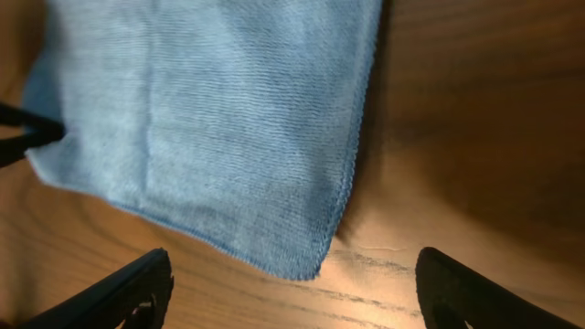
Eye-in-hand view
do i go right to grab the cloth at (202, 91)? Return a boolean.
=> false
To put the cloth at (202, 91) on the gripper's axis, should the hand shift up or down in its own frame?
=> up
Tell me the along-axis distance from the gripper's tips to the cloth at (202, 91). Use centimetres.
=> ~10.6 cm
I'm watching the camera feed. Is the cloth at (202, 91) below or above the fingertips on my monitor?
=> above
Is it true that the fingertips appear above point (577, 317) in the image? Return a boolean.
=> true
